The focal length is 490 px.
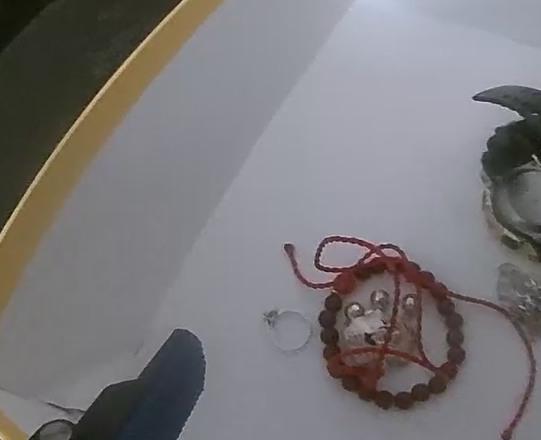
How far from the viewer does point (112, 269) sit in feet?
0.609

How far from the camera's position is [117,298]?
7.63 inches

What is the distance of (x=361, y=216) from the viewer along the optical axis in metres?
0.234

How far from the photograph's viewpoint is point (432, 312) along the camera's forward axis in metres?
0.205

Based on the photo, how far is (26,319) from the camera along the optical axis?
0.147 metres

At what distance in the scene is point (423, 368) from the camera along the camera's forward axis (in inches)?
7.62

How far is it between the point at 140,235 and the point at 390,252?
0.114 m

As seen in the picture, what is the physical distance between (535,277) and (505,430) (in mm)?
74

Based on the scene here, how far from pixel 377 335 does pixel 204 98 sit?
127 millimetres

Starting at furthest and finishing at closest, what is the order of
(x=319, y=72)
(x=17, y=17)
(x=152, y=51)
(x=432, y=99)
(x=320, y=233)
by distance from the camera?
(x=17, y=17)
(x=319, y=72)
(x=432, y=99)
(x=320, y=233)
(x=152, y=51)

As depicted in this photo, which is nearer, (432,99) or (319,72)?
(432,99)

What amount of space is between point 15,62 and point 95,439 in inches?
14.68

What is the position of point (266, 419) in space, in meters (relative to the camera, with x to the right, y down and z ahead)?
(-0.005, 0.085, 0.195)

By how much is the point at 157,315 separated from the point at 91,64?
0.671ft

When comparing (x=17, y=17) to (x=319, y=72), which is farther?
(x=17, y=17)

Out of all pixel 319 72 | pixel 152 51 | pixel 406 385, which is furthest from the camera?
pixel 319 72

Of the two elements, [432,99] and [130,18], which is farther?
[130,18]

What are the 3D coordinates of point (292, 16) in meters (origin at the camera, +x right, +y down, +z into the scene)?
(0.008, -0.109, 0.245)

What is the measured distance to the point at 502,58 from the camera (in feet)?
0.881

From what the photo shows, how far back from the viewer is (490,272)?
208mm

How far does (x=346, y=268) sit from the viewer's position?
219 mm

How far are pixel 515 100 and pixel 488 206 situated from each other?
0.182 ft

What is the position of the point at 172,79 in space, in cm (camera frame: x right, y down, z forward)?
(-4.0, -5.3, 18.1)
